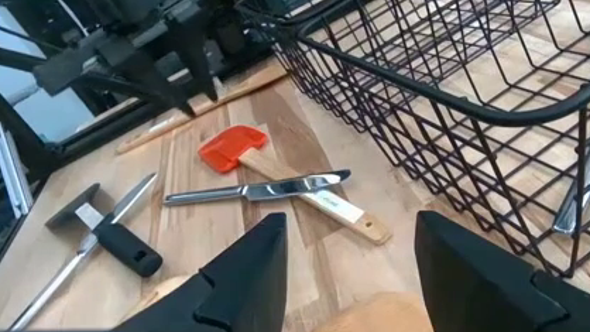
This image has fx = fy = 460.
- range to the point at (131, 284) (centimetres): 40.5
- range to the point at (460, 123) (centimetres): 36.5
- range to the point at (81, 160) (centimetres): 76.5
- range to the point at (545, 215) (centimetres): 26.0
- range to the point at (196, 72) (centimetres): 39.5
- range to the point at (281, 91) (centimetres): 59.9
